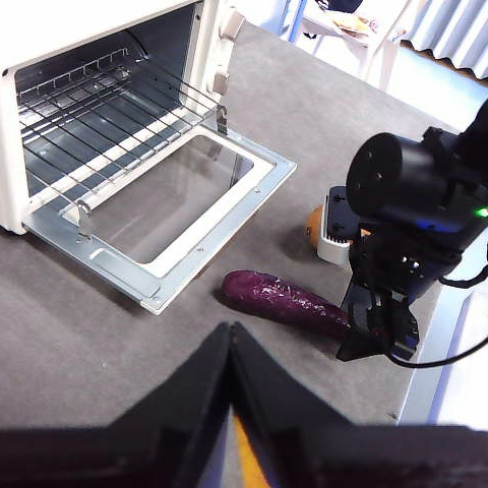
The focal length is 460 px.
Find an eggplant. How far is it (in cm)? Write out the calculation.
Location: (263, 295)
Edge pixels: (281, 322), (292, 284)
Apparent size = sqrt((292 - 281)^2 + (322 - 284)^2) = 40 px
Actual size ≈ 4.0 cm
Depth = focal length * actual size / apparent size = 460 * 4.0 / 40 = 46.0 cm
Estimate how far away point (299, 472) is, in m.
0.053
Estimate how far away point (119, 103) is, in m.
0.627
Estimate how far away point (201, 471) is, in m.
0.083
